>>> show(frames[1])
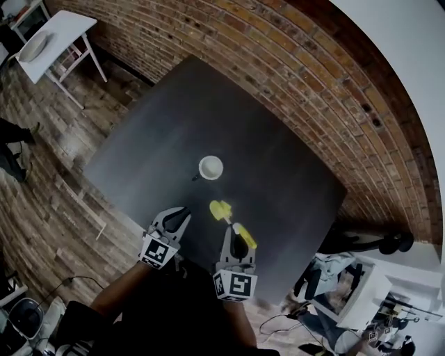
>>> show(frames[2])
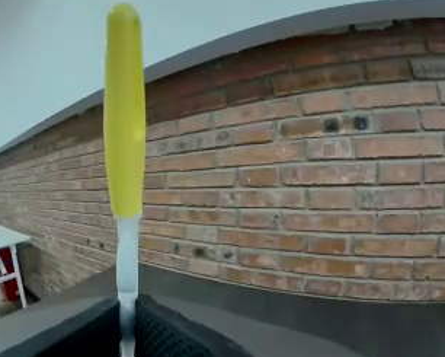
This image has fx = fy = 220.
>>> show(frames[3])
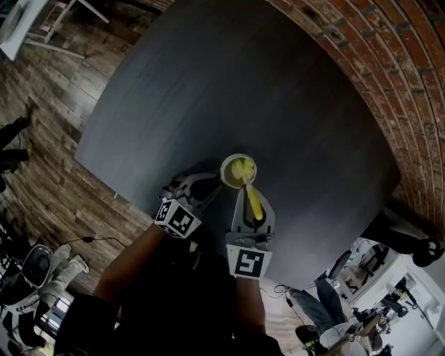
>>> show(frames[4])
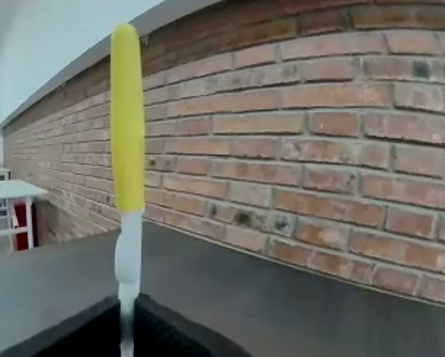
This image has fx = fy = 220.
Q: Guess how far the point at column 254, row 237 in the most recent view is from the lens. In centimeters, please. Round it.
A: 57 cm
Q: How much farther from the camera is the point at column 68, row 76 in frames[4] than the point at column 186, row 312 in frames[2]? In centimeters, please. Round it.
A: 26 cm
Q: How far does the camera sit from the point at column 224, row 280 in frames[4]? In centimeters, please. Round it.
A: 40 cm
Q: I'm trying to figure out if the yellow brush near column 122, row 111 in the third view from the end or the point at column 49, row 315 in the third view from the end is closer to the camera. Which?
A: the yellow brush near column 122, row 111 in the third view from the end
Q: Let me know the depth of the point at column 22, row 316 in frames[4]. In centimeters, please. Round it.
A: 19 cm
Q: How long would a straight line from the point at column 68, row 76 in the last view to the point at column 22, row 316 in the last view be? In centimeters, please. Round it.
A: 98 cm
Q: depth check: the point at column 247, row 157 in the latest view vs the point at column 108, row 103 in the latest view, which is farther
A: the point at column 108, row 103 in the latest view
